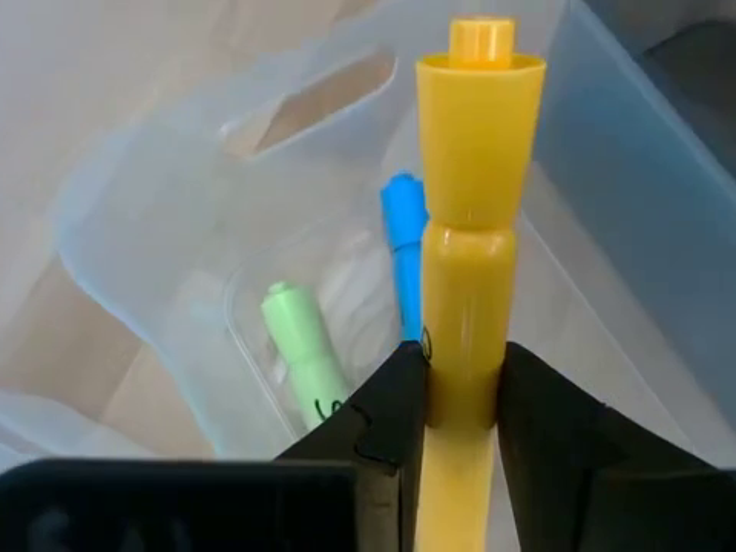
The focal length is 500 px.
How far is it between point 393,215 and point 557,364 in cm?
8.3

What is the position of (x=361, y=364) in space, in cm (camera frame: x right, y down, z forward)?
(-0.2, 3.3, 18.5)

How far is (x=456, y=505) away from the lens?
0.335 feet

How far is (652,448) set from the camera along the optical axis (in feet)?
0.196

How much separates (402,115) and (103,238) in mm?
126

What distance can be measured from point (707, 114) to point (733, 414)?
127mm

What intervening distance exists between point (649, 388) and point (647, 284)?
39mm

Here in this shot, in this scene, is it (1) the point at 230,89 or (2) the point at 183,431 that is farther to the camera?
(2) the point at 183,431

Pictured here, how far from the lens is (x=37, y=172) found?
20.9cm

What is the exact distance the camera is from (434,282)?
0.086 meters

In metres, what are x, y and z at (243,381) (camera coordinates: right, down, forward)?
(-0.045, 0.038, 0.185)

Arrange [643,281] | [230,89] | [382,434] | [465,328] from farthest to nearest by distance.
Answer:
[643,281] → [230,89] → [465,328] → [382,434]

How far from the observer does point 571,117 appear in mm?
166

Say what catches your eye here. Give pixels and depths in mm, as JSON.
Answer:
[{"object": "green marker", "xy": [301, 348], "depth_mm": 170}]

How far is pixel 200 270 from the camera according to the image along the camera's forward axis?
0.639ft

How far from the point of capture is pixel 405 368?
0.089 metres

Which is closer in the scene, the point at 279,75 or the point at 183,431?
the point at 279,75

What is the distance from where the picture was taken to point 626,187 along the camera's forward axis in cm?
15.8
